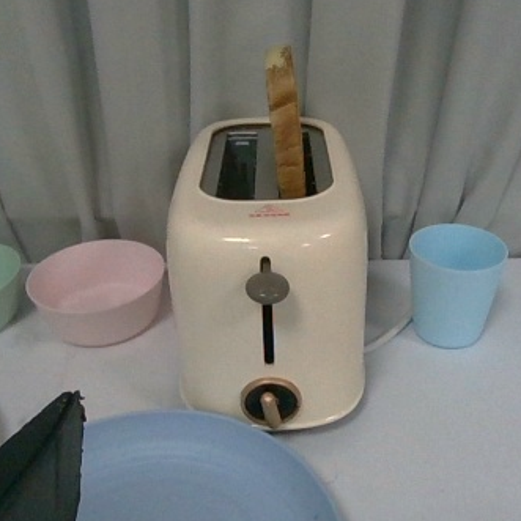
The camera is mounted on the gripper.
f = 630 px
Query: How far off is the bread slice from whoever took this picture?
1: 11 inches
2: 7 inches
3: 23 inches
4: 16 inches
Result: 4
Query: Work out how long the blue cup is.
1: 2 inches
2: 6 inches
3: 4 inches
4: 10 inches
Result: 3
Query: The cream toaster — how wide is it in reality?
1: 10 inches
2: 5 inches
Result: 2
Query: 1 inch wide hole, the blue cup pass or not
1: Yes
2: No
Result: 2
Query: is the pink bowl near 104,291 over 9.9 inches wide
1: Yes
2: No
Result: 2
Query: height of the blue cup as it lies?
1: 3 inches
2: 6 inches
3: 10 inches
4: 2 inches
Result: 1
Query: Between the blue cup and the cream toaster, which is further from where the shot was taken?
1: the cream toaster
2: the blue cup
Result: 2
